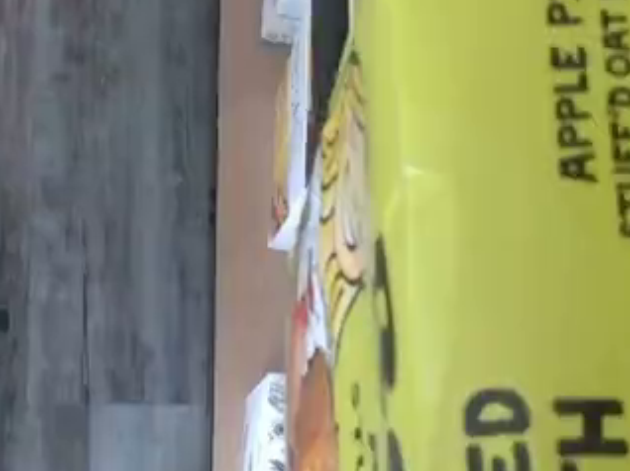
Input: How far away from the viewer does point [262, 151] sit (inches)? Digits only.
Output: 39.0
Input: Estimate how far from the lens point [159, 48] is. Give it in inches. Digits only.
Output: 42.2
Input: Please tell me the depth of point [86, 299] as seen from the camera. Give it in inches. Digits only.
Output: 39.9
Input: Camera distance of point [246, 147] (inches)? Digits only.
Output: 39.0
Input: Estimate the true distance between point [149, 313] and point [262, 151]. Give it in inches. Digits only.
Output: 6.7
